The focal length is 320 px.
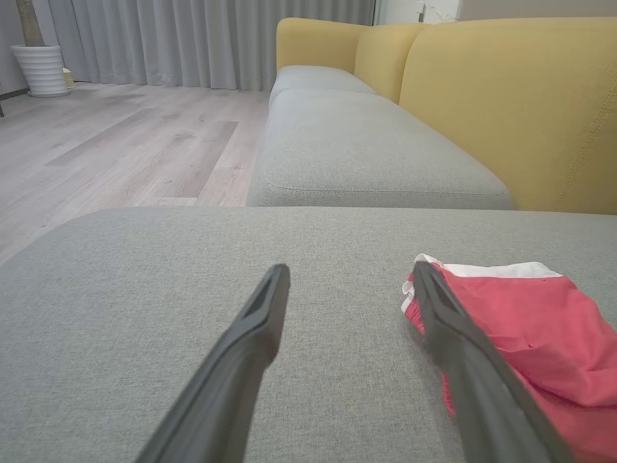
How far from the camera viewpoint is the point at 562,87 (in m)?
0.561

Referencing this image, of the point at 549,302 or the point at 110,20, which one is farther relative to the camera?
the point at 110,20

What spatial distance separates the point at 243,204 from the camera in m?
1.255

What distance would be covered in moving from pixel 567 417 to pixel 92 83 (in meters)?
4.277

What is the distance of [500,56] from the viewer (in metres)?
0.760

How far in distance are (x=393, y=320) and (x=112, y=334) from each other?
215mm

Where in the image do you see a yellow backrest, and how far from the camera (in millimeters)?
(554, 109), 577 millimeters

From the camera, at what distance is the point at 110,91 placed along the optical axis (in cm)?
307.5

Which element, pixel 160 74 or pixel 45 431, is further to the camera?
pixel 160 74

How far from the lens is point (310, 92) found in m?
1.320

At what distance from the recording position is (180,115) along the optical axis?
2423mm

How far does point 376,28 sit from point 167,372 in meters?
2.452

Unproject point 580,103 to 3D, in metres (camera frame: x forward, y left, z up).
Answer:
(0.524, -0.505, 0.243)

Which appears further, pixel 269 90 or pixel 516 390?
pixel 269 90

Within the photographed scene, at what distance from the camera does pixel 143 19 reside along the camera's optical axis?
10.512 feet

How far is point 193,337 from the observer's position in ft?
0.792

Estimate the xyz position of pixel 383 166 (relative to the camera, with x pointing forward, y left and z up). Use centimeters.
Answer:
(63.9, -15.4, 13.5)

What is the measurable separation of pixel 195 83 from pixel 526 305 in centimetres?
390.1
